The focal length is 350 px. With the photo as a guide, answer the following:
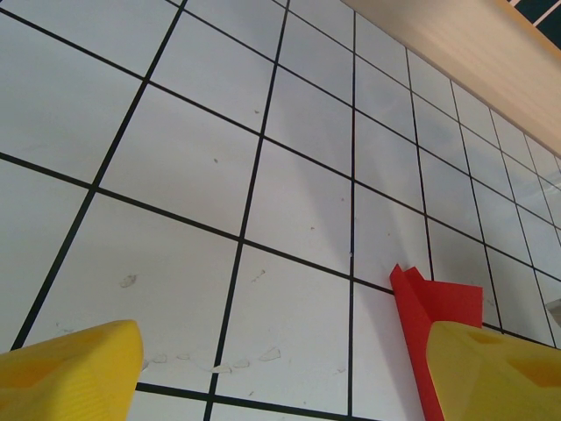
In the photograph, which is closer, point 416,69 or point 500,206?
point 500,206

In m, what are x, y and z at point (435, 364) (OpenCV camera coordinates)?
(0.041, 0.040, 0.090)

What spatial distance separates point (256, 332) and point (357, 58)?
1.189ft

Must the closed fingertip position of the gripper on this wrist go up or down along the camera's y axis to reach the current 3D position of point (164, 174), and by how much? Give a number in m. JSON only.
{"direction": "up", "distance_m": 0.060}

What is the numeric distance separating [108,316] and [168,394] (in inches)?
2.09

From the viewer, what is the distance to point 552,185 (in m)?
0.60

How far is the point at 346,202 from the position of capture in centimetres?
31.7

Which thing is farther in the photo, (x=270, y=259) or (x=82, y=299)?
(x=270, y=259)

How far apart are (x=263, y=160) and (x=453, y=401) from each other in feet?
0.76

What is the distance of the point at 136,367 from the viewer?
0.301ft

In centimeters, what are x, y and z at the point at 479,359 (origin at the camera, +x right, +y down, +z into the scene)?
(4.2, 3.1, 7.2)

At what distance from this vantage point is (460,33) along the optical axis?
1.738ft

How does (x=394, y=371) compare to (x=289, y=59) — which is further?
(x=289, y=59)

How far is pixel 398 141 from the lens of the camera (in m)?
0.40

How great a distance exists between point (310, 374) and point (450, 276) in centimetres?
19.8

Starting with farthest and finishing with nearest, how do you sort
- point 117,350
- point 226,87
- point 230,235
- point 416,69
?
1. point 416,69
2. point 226,87
3. point 230,235
4. point 117,350

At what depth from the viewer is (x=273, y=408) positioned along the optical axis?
0.21 m

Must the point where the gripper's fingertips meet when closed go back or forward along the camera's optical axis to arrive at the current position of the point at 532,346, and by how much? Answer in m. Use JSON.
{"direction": "back", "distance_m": 0.019}

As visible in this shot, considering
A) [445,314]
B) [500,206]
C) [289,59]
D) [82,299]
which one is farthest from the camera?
[500,206]

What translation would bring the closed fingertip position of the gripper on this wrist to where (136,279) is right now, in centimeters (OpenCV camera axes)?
(-8.4, 0.5, 10.7)

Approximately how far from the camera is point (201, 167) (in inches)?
9.97

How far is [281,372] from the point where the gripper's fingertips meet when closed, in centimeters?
14.4

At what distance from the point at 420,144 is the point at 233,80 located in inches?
9.75

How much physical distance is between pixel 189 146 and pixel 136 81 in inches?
2.49

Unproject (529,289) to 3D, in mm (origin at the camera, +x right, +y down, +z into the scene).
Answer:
(304, 94, 417)

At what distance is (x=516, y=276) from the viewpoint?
415mm

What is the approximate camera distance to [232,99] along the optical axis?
0.30 meters
